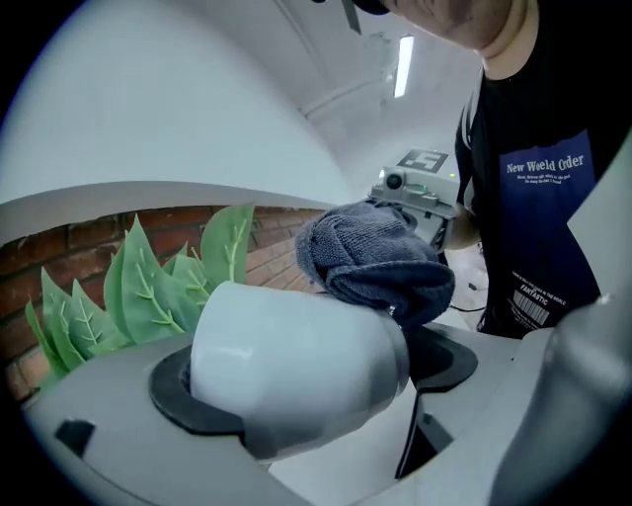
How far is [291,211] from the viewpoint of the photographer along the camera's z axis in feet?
2.769

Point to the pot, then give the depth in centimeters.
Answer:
[296, 362], 4.8 centimeters

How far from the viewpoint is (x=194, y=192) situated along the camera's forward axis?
251 mm

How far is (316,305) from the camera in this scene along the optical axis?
0.224 feet

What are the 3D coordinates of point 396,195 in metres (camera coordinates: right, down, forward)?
(0.087, -0.066, 0.157)

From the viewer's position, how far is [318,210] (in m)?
1.255

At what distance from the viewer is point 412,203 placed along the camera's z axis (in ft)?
0.491

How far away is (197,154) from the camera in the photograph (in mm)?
238

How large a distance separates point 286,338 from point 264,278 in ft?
1.610

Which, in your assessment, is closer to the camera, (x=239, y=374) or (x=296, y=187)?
(x=239, y=374)

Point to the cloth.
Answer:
(380, 260)

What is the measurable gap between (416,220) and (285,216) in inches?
27.82

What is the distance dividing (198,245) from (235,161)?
0.815 feet

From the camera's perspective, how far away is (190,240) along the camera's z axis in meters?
0.311

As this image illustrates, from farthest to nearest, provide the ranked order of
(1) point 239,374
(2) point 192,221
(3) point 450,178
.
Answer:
(2) point 192,221 → (3) point 450,178 → (1) point 239,374

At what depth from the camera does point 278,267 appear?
590mm

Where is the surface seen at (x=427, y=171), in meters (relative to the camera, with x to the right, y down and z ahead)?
(0.119, -0.092, 0.137)

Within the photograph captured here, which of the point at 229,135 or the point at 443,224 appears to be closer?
the point at 443,224

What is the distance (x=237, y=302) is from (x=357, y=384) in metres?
0.062
